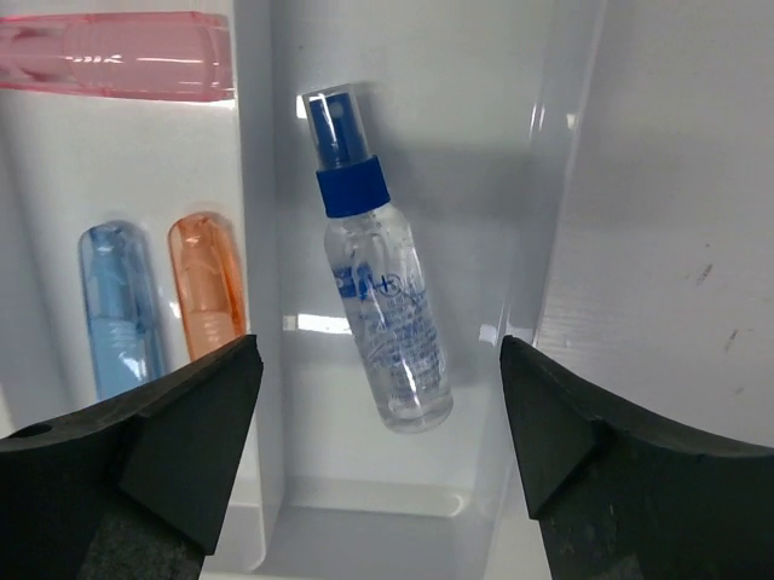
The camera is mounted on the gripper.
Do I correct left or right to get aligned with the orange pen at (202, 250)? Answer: Left, judging by the image.
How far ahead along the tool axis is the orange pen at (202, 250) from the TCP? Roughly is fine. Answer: 4 cm.
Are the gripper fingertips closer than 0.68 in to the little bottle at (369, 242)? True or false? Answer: False.
